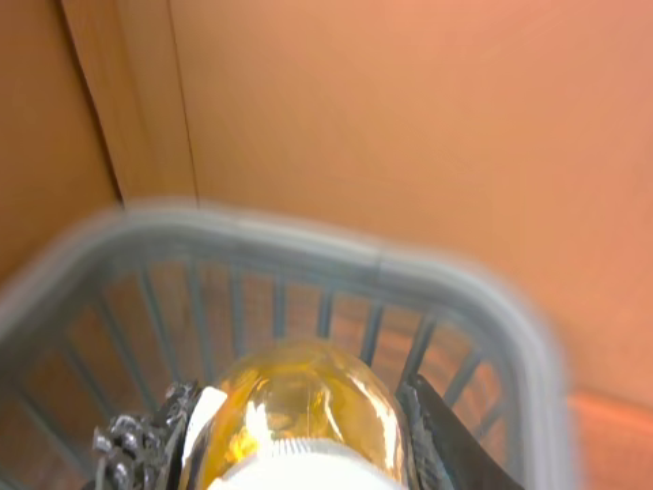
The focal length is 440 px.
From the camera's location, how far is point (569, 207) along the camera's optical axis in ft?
1.288

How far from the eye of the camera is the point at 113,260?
291 millimetres

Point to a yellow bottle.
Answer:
(293, 388)

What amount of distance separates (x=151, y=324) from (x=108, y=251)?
0.235 feet

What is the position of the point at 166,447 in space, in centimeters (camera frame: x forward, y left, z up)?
(6.8, 2.5, -3.2)

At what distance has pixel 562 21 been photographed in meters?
0.306

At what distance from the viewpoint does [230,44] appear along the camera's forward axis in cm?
38.8

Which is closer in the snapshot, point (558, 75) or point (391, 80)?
point (558, 75)

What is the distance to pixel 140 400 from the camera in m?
0.356

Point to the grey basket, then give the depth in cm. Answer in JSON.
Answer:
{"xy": [470, 294], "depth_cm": 26.9}

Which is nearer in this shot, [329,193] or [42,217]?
[42,217]

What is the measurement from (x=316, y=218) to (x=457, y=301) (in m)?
0.246

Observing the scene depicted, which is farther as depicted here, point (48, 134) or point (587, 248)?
point (587, 248)

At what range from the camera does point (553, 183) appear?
0.383 metres

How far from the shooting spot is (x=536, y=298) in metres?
0.468

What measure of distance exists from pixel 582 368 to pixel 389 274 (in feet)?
1.182

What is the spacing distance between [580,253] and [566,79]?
0.168m

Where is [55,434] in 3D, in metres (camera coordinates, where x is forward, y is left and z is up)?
(0.270, 0.172, -0.121)

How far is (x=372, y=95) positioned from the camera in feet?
1.252
